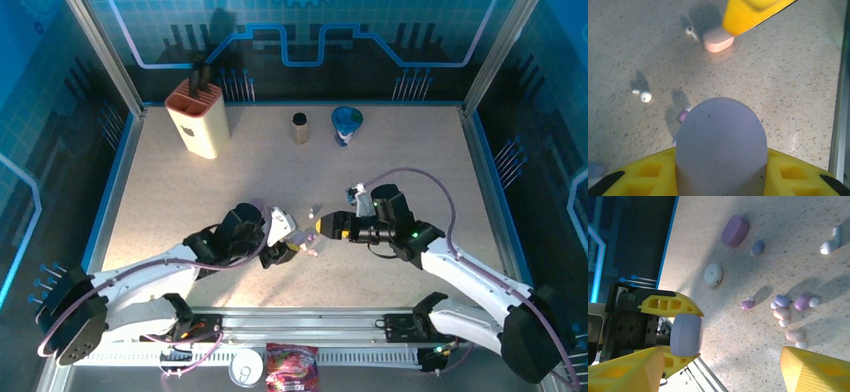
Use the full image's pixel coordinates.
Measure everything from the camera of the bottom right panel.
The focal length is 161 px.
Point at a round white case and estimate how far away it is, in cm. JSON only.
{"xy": [713, 274], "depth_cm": 33.3}
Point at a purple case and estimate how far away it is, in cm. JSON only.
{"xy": [735, 230], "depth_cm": 29.0}
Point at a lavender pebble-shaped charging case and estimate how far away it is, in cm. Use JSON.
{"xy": [685, 334], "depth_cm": 14.6}
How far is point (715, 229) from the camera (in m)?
0.384
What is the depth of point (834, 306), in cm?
17.7
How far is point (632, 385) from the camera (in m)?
0.062
